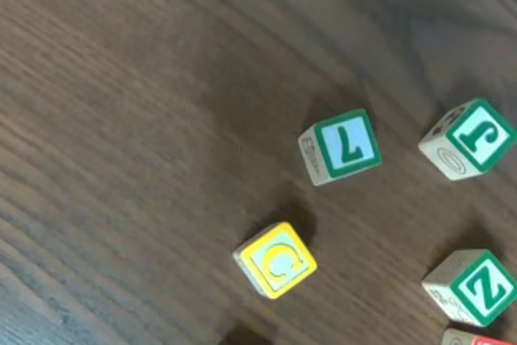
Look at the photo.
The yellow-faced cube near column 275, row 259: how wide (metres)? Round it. Approx. 0.03 metres
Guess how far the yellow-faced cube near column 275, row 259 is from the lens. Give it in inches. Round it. Approx. 11 inches
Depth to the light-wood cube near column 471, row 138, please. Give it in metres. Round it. Approx. 0.28 metres
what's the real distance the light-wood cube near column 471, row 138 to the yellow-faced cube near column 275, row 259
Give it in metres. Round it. Approx. 0.12 metres
